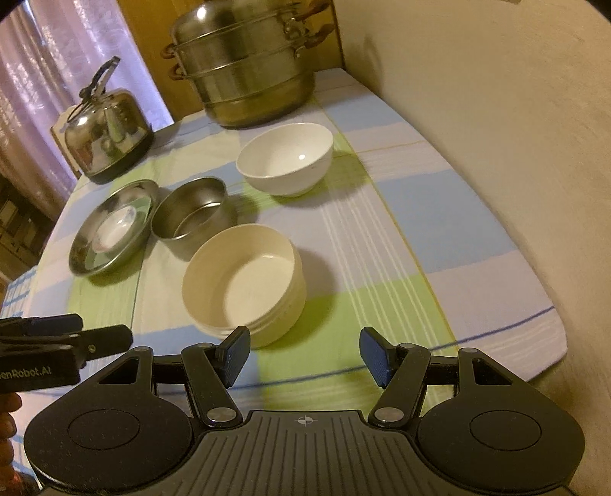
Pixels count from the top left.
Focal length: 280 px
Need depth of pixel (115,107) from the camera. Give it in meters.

0.480

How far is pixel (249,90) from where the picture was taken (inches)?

17.3

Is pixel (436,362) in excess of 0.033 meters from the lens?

Yes.

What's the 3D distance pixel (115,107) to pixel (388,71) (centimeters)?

59.3

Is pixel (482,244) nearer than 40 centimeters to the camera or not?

Yes.

